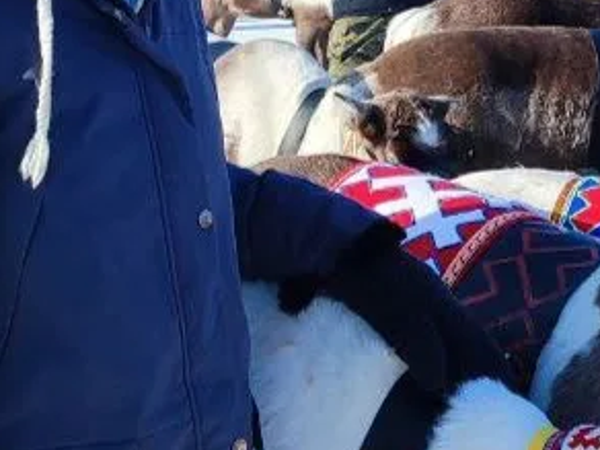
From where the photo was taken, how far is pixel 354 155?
4.97m

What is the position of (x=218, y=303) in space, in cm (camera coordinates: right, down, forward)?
(-10, 9, 178)

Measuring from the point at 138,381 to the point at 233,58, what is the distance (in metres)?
4.47

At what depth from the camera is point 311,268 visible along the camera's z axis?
2.21m

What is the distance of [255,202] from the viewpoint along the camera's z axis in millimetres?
2189

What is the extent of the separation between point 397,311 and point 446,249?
905 millimetres

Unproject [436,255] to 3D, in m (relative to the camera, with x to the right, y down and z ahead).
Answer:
(0.29, 0.07, 3.10)

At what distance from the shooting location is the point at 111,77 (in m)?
1.66

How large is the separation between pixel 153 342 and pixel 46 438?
6.2 inches

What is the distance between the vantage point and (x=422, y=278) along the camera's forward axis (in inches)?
89.7

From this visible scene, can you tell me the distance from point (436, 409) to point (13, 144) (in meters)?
0.93

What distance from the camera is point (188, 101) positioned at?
175cm

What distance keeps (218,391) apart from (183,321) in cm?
12

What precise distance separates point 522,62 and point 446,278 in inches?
111

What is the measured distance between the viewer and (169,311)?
1697mm

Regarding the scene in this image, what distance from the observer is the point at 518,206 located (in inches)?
130

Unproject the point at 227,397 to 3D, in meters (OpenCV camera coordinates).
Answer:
(-0.09, 0.21, 1.80)

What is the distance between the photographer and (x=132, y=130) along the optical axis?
65.6 inches
